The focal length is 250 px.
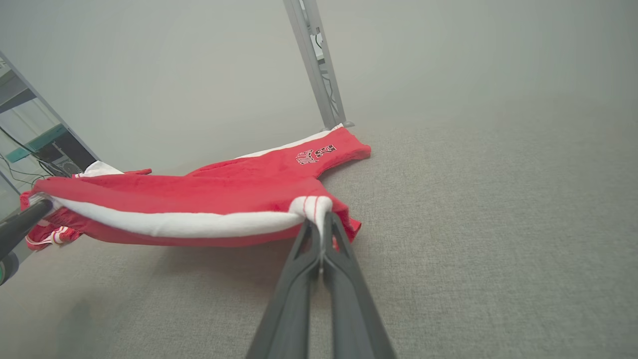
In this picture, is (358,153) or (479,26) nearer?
(358,153)

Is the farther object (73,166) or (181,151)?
(73,166)

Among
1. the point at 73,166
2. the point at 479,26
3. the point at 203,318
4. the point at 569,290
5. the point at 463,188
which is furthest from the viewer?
the point at 73,166

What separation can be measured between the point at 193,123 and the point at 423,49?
0.740 m

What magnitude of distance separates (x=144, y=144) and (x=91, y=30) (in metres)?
0.388

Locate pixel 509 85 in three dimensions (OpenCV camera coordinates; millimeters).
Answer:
(503, -249, 635)

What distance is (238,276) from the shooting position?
0.246 metres

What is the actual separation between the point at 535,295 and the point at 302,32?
682 mm

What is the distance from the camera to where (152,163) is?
0.976m

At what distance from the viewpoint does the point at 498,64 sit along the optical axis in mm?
607

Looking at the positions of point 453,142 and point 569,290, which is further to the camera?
point 453,142

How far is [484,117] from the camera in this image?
361 mm

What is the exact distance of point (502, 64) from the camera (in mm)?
606

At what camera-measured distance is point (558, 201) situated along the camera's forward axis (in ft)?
0.690

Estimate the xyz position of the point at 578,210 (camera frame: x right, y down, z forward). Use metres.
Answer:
(0.219, 0.026, 0.198)

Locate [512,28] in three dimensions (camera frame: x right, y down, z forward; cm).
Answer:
(45.1, -35.1, 55.2)

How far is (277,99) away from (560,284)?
72.7cm

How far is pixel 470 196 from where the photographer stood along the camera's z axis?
0.792ft

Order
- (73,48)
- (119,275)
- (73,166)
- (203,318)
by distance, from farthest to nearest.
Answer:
(73,166), (73,48), (119,275), (203,318)

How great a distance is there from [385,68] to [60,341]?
2.571 ft

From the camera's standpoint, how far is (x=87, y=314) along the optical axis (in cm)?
27.6

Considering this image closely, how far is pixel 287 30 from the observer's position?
24.69 inches

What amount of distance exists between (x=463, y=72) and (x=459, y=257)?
61.6 cm
